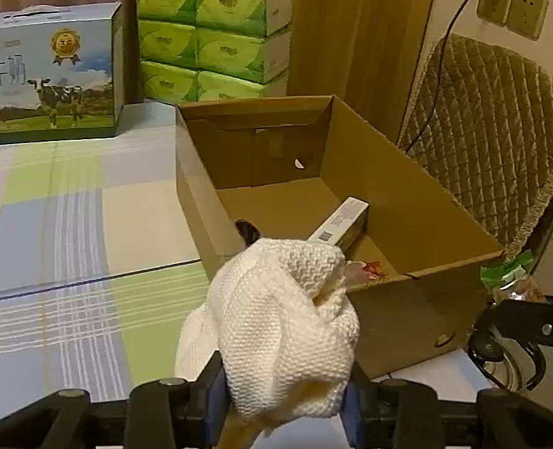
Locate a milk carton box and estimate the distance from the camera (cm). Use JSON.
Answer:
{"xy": [39, 73], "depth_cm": 62.8}

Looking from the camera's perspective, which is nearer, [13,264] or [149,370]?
[149,370]

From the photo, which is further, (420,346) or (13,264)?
(13,264)

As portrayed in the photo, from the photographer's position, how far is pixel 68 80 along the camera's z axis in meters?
0.650

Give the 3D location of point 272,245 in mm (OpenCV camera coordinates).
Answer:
(-1, 7, 158)

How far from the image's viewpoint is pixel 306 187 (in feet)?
2.160

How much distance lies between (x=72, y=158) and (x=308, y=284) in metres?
0.617

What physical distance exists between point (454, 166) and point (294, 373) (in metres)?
0.907

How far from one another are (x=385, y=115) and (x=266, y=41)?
0.527m

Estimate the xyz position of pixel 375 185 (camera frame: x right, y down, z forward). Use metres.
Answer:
(0.119, -0.048, 0.547)

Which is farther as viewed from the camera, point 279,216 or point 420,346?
point 279,216

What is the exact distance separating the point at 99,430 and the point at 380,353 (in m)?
0.322

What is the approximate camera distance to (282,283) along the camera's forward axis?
142 mm

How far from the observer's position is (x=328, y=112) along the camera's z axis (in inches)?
24.21

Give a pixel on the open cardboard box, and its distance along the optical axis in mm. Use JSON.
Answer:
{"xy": [428, 203], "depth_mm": 459}

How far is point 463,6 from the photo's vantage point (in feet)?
2.941

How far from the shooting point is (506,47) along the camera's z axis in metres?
0.828

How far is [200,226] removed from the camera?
0.482m

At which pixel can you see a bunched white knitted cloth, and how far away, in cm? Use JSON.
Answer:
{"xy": [283, 328], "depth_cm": 13.1}

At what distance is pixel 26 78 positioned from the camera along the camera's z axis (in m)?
0.627
